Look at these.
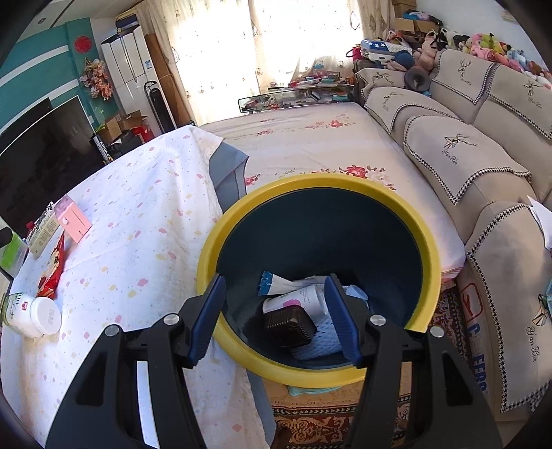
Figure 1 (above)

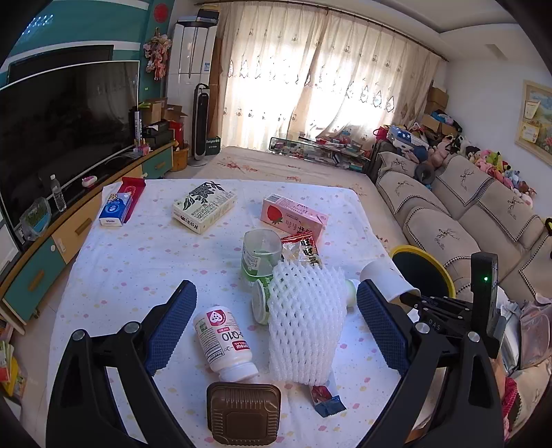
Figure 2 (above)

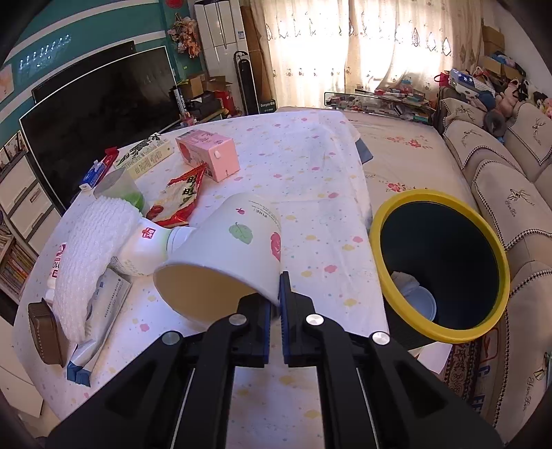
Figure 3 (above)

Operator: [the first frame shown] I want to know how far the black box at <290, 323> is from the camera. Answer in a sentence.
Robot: Looking through the camera, the black box at <290, 323> is about 27.0 centimetres away.
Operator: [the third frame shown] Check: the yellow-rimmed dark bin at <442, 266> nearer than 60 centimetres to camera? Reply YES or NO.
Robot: YES
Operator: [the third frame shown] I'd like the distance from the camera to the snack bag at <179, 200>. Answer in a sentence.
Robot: The camera sees the snack bag at <179, 200> at a depth of 24.1 centimetres.
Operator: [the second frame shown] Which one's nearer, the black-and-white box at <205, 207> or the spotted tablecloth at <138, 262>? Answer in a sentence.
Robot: In the comparison between the black-and-white box at <205, 207> and the spotted tablecloth at <138, 262>, the closer to the camera is the spotted tablecloth.
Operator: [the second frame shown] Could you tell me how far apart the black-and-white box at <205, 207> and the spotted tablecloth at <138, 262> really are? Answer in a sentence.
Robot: A string stretched from the black-and-white box at <205, 207> to the spotted tablecloth at <138, 262> would measure 16.0 centimetres.
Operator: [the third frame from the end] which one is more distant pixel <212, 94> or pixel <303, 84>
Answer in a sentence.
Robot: Of pixel <212, 94> and pixel <303, 84>, the one farther from the camera is pixel <212, 94>.
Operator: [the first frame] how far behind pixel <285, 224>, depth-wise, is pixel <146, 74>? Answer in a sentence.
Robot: From the camera, pixel <146, 74> is more distant than pixel <285, 224> by 135.7 centimetres.
